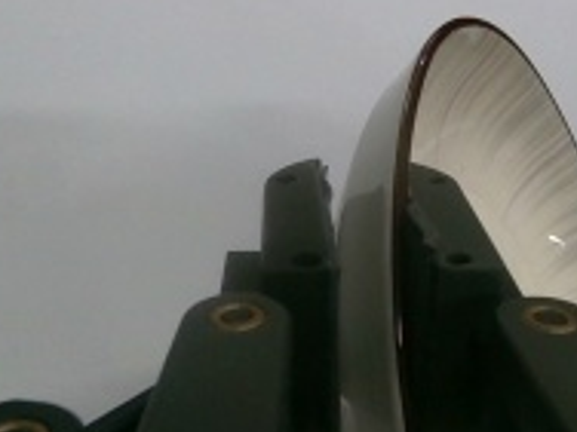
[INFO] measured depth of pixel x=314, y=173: 11.9 centimeters
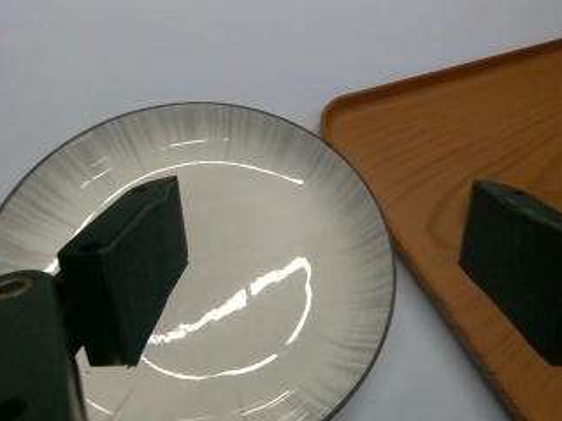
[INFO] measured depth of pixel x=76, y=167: 20.2 centimeters
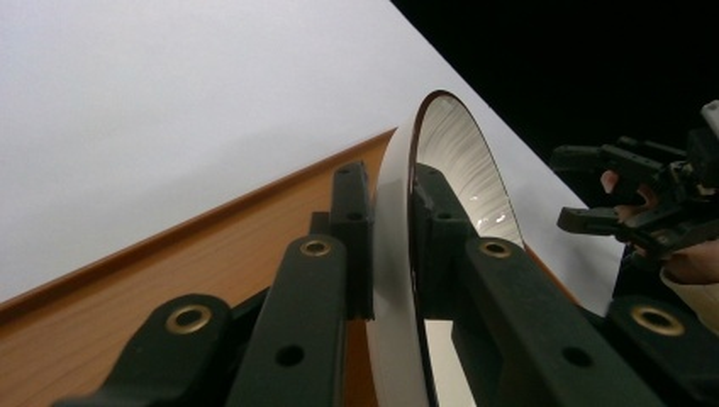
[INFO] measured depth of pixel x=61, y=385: 14.7 centimeters
